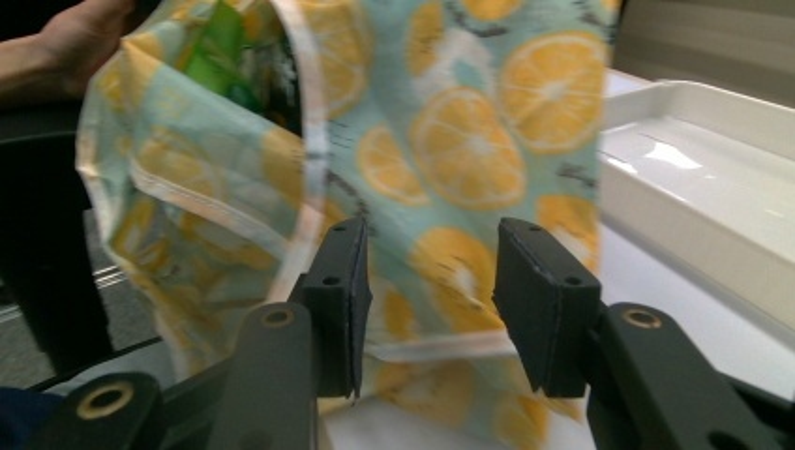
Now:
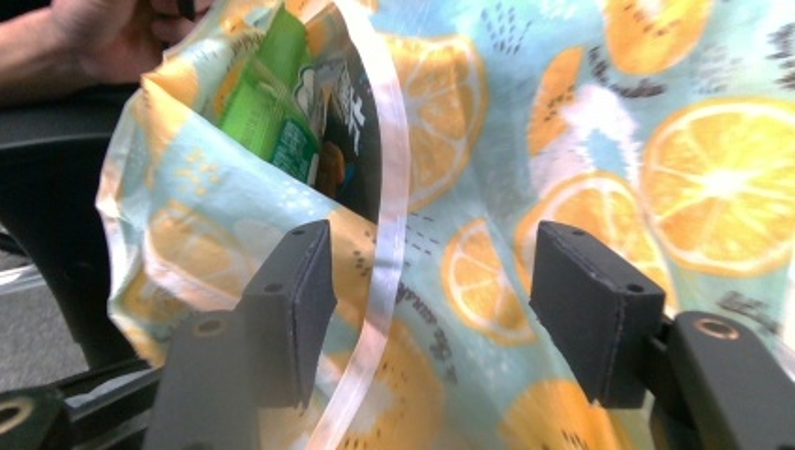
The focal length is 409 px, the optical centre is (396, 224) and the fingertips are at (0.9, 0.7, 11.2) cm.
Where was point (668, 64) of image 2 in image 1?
[507, 12]
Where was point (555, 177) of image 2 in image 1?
[432, 91]
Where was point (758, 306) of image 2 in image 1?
[580, 169]
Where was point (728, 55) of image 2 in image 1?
[548, 4]
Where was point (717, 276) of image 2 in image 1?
[553, 154]
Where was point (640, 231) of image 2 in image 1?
[494, 126]
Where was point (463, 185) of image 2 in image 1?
[365, 100]
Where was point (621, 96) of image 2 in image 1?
[478, 36]
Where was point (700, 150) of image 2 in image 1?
[537, 71]
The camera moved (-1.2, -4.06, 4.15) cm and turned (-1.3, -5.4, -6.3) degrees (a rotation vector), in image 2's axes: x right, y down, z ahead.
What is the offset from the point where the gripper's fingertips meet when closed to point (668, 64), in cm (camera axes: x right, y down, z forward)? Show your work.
Match in image 1: (507, 12)
Lens distortion: small
Without the rotation = (507, 12) rotated by (1.3, 5.4, 6.3) degrees = (576, 9)
Parallax in x = 576 − 668 = -92 px
Pixels from centre = 576 − 396 = 180 px
Depth = (focal length × move right − pixels from centre × move ahead) ÷ parallax = (409 × (-1.2) − 180 × 4.15) ÷ (-92) = (-490.8 − 747) ÷ (-92) = -1237.8 ÷ (-92) = 13.5 cm
Right of the camera = (x − centre x) × depth ÷ focal length = (668 − 396) × 13.5 ÷ 409 = 9.0 cm
Down from the camera = (y − centre y) × depth ÷ focal length = (64 − 224) × 13.5 ÷ 409 = -5.3 cm
Offset = (right, down, depth) − fingertips = (9.0, -5.3, 13.5) − (0.9, 0.7, 11.2) = (8.1, -6.0, 2.3) cm
If I closed now, would that point be between the fingertips? no
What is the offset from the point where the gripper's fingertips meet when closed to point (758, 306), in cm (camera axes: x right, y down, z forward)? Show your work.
Match in image 1: (580, 169)
Lens distortion: small
Without the rotation = (580, 169) rotated by (1.3, 5.4, 6.3) degrees = (635, 180)
Parallax in y = 180 − 306 = -126 px
Pixels from centre = 180 − 224 = -44 px
Depth = (focal length × move down − pixels from centre × move ahead) ÷ parallax = (409 × (-4.06) − (-44) × 4.15) ÷ (-126) = (-1660.54 − (-182.6)) ÷ (-126) = -1477.94 ÷ (-126) = 11.7 cm
Right of the camera ≈ 10.5 cm
Down from the camera ≈ 2.4 cm
Offset = (right, down, depth) − fingertips = (10.5, 2.4, 11.7) − (0.9, 0.7, 11.2) = (9.6, 1.7, 0.5) cm
If I closed now, would that point be between the fingertips? no
